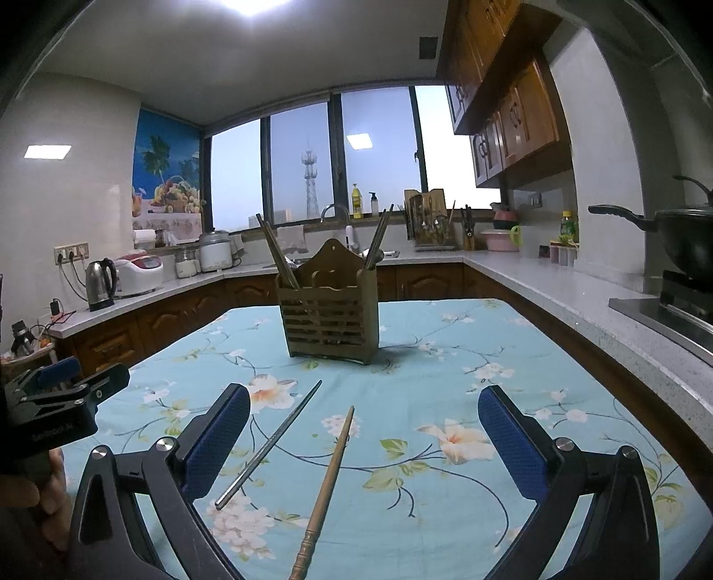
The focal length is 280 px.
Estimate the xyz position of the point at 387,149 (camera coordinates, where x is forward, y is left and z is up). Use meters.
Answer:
(1.915, -0.194, 1.239)

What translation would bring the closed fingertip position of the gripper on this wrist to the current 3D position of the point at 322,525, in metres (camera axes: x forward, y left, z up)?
(0.017, 0.029, -0.117)

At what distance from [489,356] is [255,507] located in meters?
0.35

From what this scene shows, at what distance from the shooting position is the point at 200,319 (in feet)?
4.45

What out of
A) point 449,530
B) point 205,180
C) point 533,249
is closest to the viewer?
point 449,530

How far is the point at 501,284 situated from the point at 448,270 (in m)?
0.61

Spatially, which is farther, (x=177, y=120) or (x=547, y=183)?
(x=177, y=120)

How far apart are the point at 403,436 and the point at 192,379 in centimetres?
33.3

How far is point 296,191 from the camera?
2.10 m

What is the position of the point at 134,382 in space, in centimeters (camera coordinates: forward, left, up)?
(33.5, 38.8, -13.0)

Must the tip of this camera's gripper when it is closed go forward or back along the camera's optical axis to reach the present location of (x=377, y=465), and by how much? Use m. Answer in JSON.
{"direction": "forward", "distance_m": 0.075}

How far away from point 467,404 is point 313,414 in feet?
0.56

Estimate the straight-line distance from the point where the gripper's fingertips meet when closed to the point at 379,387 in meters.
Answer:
0.21

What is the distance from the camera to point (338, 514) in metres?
0.16

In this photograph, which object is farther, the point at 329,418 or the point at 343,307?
the point at 343,307

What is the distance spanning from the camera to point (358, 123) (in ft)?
6.21

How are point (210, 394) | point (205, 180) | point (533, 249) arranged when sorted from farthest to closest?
point (205, 180)
point (533, 249)
point (210, 394)

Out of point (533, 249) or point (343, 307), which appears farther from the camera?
point (533, 249)

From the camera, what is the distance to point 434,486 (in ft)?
0.57

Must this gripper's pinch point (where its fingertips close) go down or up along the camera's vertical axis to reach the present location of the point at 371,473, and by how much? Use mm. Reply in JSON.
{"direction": "down", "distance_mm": 100}

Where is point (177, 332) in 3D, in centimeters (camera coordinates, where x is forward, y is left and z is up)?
(117.5, 94.7, -13.4)

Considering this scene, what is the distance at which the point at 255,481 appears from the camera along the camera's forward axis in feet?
0.61

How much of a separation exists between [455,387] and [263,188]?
7.650ft

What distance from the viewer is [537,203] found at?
135.1 centimetres

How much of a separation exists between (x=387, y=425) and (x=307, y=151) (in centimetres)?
229.6

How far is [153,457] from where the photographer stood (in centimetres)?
5.2

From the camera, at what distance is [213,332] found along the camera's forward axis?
591 millimetres
